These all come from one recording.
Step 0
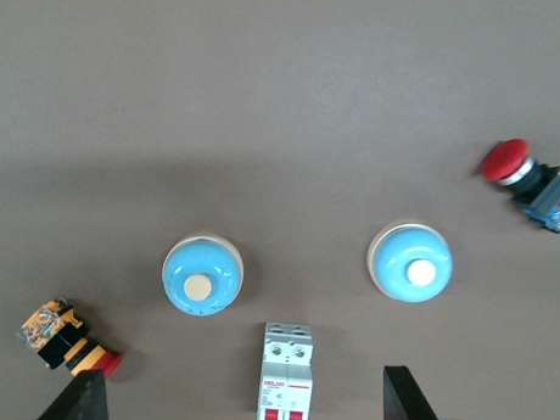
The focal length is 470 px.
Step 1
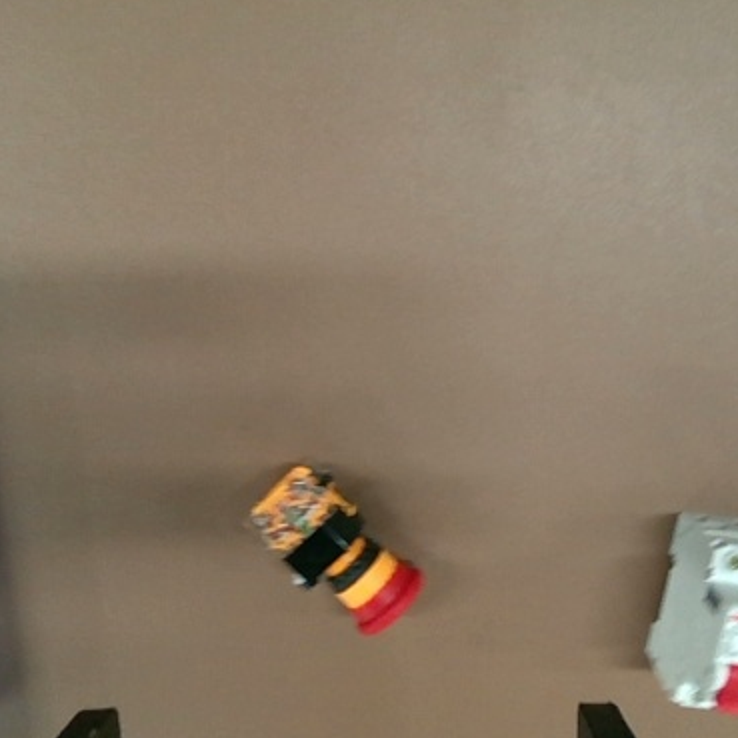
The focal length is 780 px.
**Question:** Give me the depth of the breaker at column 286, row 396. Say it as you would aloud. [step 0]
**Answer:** thirty-three centimetres

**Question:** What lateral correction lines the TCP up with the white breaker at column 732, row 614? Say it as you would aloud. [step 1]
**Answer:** right fourteen centimetres

